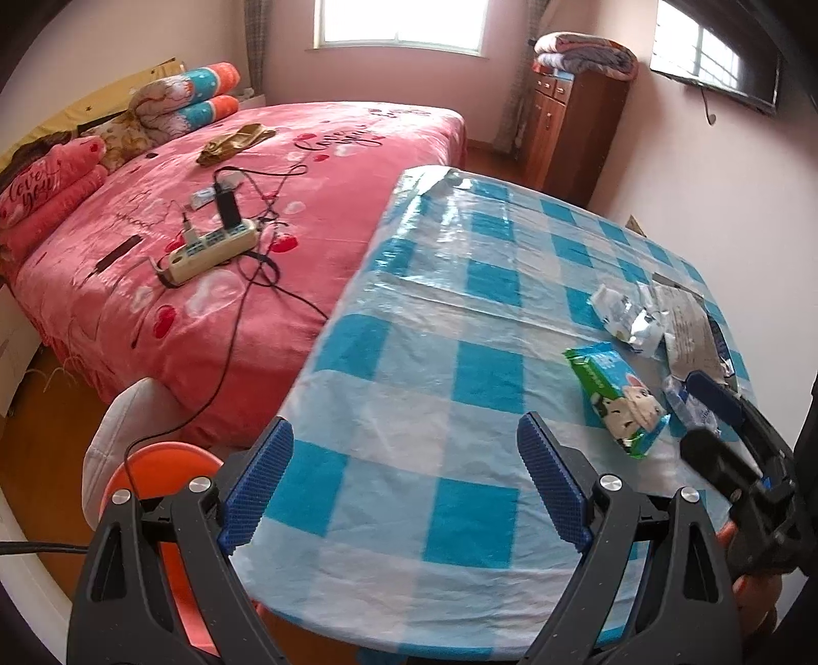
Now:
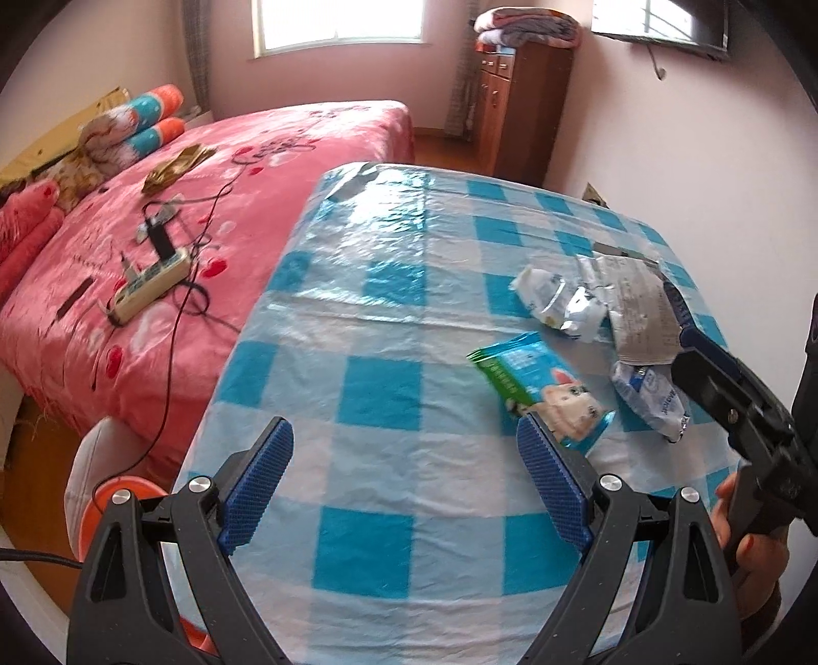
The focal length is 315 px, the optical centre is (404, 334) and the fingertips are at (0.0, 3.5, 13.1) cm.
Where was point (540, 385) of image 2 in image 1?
[620, 384]
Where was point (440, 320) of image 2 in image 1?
[534, 321]
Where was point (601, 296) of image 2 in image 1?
[659, 320]
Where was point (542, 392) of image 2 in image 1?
[622, 390]
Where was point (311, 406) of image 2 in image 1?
[427, 383]
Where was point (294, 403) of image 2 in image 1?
[410, 379]
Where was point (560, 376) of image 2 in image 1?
[632, 380]
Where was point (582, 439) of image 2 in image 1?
[649, 432]
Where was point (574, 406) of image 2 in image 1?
[645, 404]
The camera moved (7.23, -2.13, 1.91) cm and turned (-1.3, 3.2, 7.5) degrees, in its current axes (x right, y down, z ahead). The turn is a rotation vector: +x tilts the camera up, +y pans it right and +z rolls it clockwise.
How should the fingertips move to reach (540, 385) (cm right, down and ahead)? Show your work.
Same point in image 1: (620, 384)
Lens distortion: too large to triangulate
Depth by eye ~ 19.5 cm
Right of the camera ~ 9.2 cm
Down from the camera ~ 3.4 cm
From the fingertips = (right, down, depth) - fingertips = (9.2, 3.4, 19.5) - (0.0, 3.5, 13.1) = (9.2, -0.1, 6.4) cm
Would the fingertips close on that exact spot? no
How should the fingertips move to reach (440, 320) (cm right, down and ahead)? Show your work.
Same point in image 1: (534, 321)
Lens distortion: too large to triangulate
Depth by eye ~ 26.0 cm
Right of the camera = (x - centre x) * depth / focal length = (440 - 404) * 26.0 / 315 = 3.0 cm
Down from the camera = (y - centre y) * depth / focal length = (320 - 334) * 26.0 / 315 = -1.2 cm
From the fingertips = (right, down, depth) - fingertips = (3.0, -1.2, 26.0) - (0.0, 3.5, 13.1) = (3.0, -4.7, 12.9) cm
Would the fingertips close on that exact spot? no
